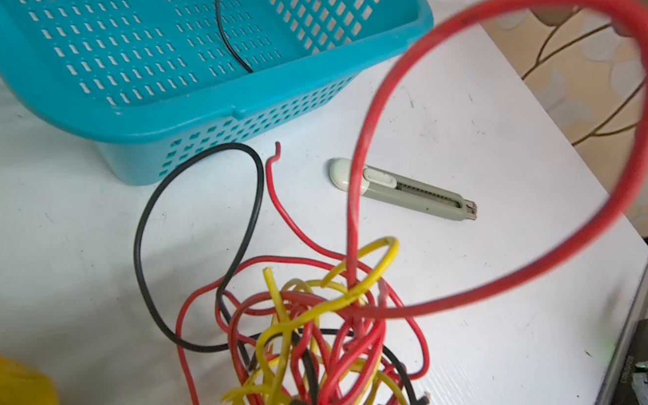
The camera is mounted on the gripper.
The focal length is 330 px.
The camera sees point <302, 128> at a depth of 11.7 inches.
A straight line from point <307, 10> to point <619, 113> would be 20.7 inches long.
As the crow flies, point <615, 249> to point <20, 397> is 24.0 inches.
Along the camera's viewing axis, point <354, 387> is 3.5 inches out.
Measured from the camera, point <20, 397> is 4.7 inches away.
Out of point <619, 113> and point <615, 249>, the one further from the camera is point <619, 113>.
How much farther point <307, 10> is than point <119, 66> from the camera: 2.7 inches.
distance from point <302, 128> to point <119, 66> is roughly 5.6 inches
